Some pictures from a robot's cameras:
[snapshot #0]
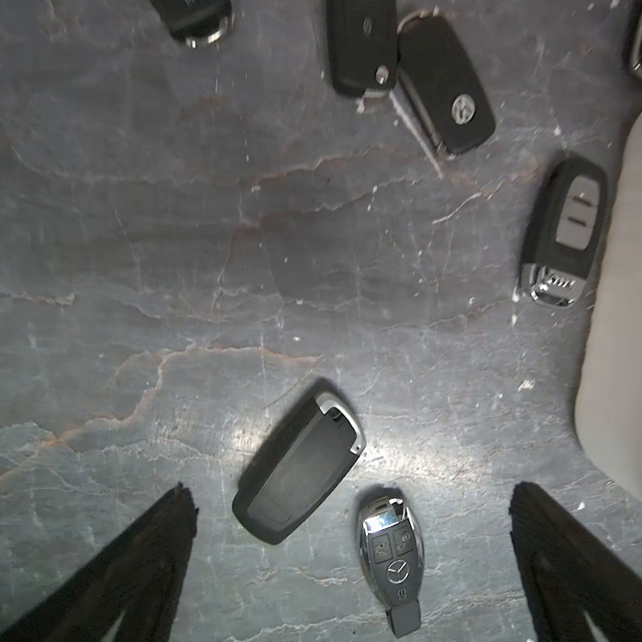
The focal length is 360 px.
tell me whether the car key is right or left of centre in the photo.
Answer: right
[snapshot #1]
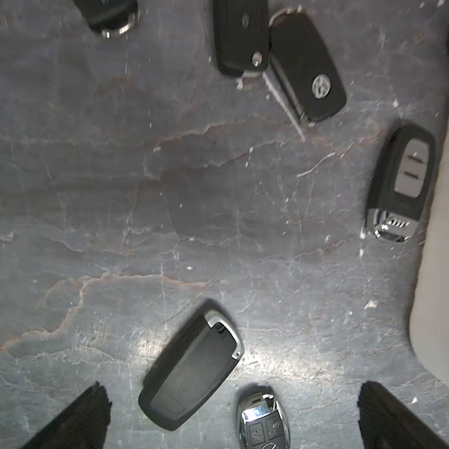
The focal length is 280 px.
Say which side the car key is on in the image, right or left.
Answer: right
